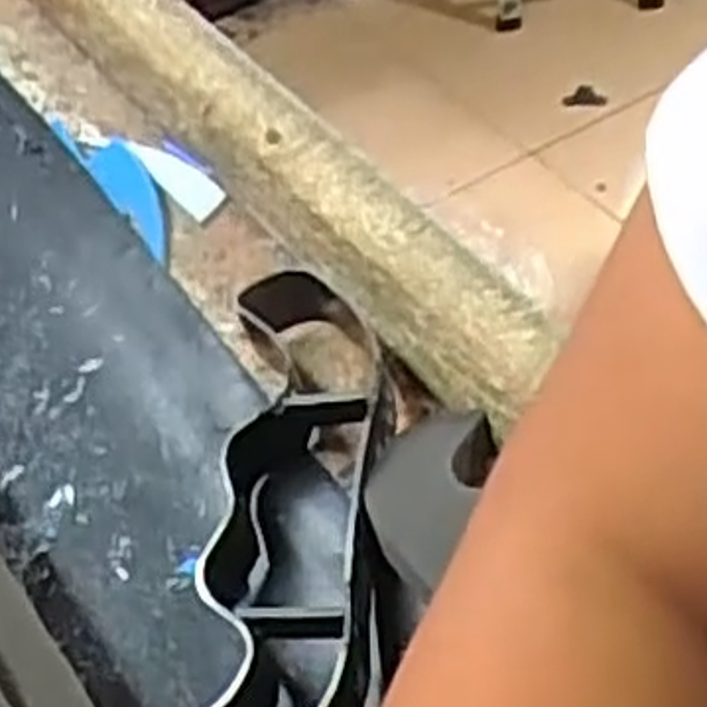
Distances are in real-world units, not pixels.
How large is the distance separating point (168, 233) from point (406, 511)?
22.4 cm

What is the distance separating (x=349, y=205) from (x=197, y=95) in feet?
0.362

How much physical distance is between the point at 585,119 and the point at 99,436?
1.900m

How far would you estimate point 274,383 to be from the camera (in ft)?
1.773

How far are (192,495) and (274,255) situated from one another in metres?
0.124

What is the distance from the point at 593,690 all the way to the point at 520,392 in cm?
23.6

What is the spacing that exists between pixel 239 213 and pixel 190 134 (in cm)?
5.0

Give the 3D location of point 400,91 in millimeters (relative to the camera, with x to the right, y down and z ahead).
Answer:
(82, -455, 2386)

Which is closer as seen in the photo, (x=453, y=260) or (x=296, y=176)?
(x=453, y=260)

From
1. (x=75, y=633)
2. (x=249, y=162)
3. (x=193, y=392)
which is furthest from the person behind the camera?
(x=249, y=162)

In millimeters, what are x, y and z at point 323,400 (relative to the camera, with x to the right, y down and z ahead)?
(-11, 17, 491)

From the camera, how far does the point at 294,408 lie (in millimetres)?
484

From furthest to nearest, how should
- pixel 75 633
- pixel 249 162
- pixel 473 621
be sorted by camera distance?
pixel 249 162 > pixel 75 633 > pixel 473 621

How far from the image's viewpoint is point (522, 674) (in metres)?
0.256

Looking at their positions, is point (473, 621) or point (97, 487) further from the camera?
point (97, 487)

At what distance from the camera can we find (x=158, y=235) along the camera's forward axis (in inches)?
23.62

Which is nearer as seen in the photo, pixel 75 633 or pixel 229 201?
pixel 75 633

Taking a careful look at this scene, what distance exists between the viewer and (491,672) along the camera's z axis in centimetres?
26.0

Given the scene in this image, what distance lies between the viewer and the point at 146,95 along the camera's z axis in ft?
2.152

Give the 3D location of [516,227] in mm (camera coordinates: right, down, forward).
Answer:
(248, -190, 2057)

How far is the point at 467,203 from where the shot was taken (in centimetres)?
216.9

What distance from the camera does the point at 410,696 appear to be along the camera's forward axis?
0.267m

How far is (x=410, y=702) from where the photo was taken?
26.6cm
